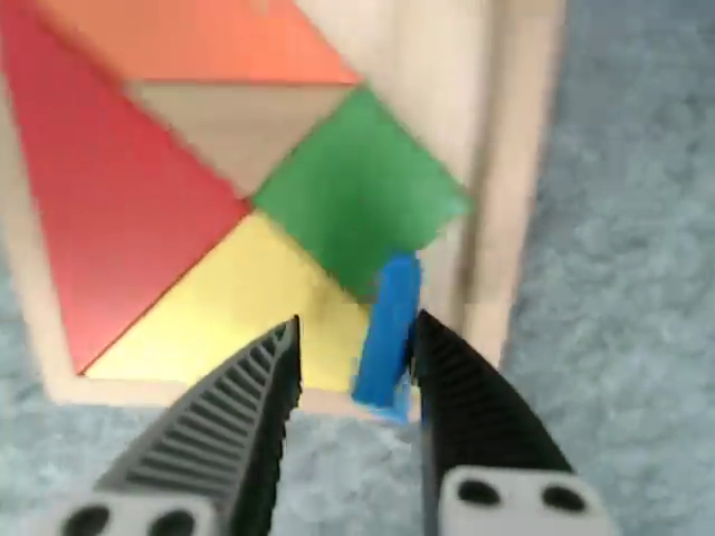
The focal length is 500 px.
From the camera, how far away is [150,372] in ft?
0.467

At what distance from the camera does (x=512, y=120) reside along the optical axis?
115mm

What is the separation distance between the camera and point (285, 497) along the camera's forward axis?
166 mm

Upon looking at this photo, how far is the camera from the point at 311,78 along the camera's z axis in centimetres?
11.1

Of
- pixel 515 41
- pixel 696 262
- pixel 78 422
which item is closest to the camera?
pixel 515 41

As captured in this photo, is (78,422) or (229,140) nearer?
(229,140)

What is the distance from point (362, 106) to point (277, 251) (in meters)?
0.041

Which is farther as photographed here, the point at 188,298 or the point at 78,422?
the point at 78,422

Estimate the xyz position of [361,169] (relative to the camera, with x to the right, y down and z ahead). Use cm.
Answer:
(0.1, -2.3, 11.6)

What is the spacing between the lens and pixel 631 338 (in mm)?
139

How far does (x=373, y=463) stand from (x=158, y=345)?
0.247 feet

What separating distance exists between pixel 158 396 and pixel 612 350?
5.07 inches

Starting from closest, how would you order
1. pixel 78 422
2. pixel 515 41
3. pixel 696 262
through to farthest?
pixel 515 41, pixel 696 262, pixel 78 422

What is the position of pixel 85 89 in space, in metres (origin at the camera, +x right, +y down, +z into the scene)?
(-0.061, -0.040, 0.115)

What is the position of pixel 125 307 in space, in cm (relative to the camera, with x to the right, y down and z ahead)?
(-6.2, 1.1, 13.6)

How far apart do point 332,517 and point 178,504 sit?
0.368 feet

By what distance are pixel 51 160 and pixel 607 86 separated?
0.130 metres

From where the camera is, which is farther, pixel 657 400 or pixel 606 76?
pixel 657 400

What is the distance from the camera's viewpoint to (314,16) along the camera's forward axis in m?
0.109

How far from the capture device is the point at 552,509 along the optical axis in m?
0.070

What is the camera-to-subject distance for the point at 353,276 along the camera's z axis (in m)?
0.125

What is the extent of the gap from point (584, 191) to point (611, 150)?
0.43 inches

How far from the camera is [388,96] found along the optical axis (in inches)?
4.53
